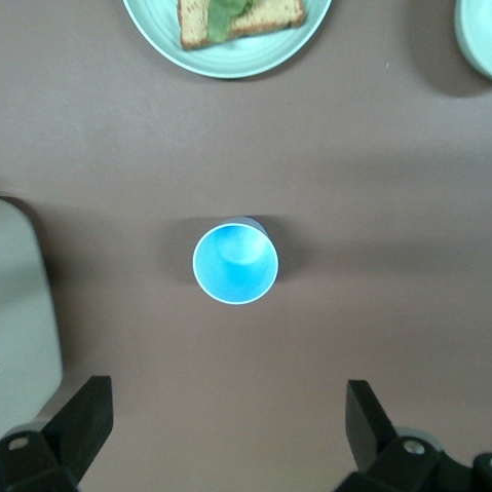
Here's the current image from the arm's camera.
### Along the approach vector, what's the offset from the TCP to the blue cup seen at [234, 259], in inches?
11.1 in forward.

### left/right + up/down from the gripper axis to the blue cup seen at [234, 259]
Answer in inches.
0.5 in left and 1.1 in up.

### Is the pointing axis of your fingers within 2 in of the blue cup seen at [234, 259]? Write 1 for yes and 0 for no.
1

